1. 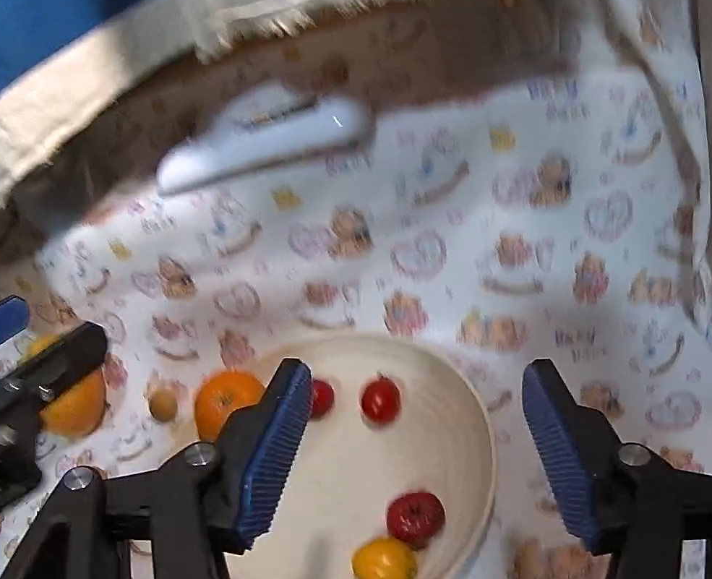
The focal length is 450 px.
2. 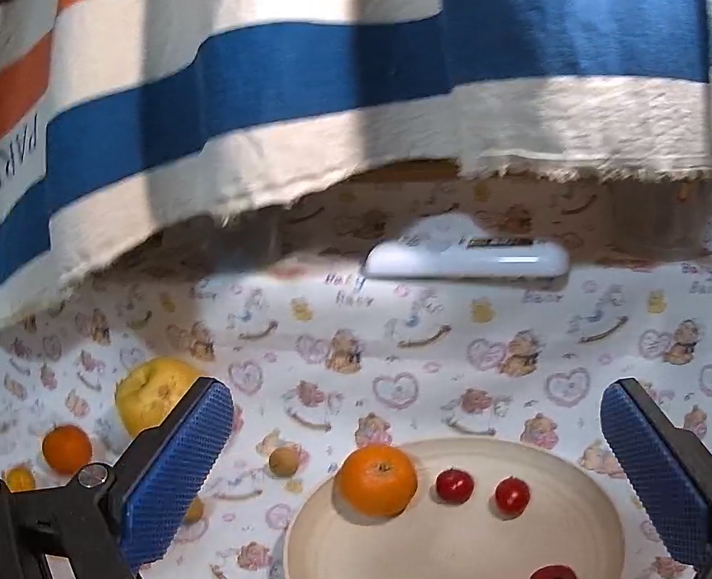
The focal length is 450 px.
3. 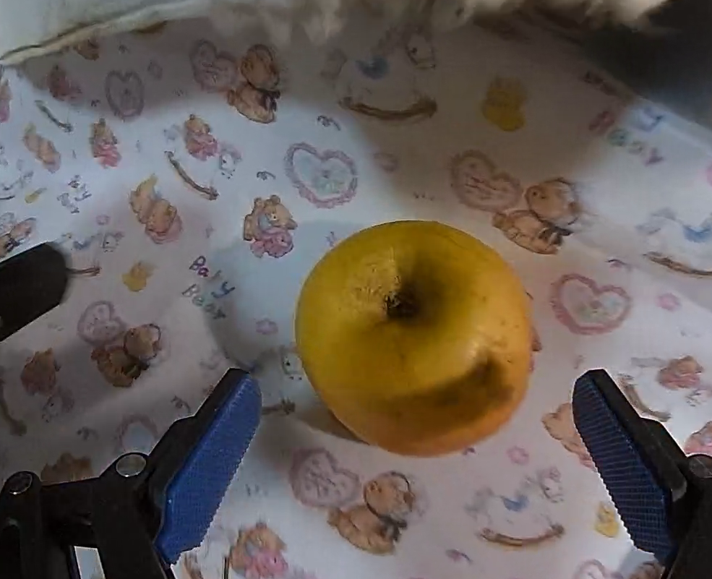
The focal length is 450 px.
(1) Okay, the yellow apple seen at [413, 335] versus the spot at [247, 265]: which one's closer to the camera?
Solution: Going with the yellow apple seen at [413, 335].
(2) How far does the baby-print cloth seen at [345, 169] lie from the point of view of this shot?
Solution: I'd estimate 18.7cm.
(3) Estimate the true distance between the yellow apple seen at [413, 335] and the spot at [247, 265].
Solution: About 12.3cm, straight-line.
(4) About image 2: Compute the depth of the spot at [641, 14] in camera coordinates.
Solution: 16.2cm from the camera.
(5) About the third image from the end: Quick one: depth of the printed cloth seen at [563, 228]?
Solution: Around 26.1cm.
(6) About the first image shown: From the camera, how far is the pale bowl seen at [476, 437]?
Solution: About 21.3cm from the camera.
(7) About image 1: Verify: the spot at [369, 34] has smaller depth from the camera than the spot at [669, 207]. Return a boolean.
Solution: False
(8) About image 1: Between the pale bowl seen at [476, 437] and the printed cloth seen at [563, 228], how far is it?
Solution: Estimated: 14.5cm.
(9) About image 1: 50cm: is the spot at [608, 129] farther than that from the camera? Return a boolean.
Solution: False
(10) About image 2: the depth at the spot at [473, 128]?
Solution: It's 23.5cm away.
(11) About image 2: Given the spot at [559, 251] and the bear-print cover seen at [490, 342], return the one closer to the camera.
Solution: The spot at [559, 251] is closer.
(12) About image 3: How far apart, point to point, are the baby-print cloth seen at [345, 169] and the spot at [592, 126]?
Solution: Roughly 10.4cm in a straight line.
